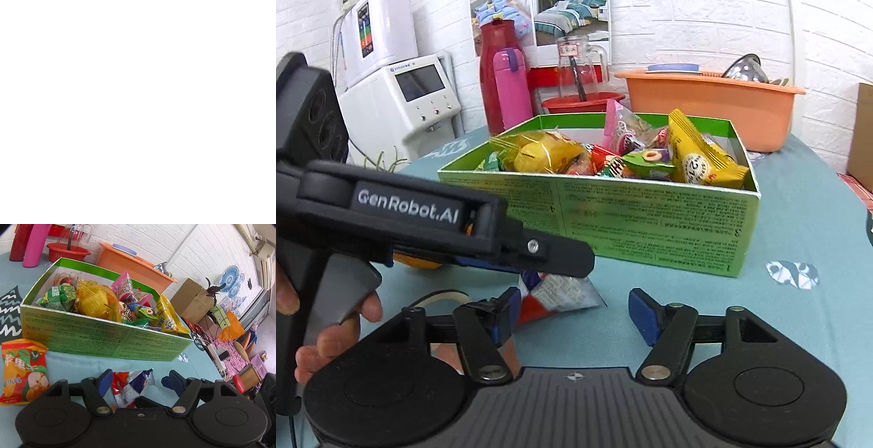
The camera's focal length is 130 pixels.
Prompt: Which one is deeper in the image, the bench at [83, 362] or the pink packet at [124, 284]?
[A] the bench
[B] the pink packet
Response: [B]

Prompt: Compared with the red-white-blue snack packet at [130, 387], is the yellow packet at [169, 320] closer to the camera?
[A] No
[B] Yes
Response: [A]

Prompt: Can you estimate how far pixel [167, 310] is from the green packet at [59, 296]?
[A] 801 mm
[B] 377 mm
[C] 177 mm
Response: [C]

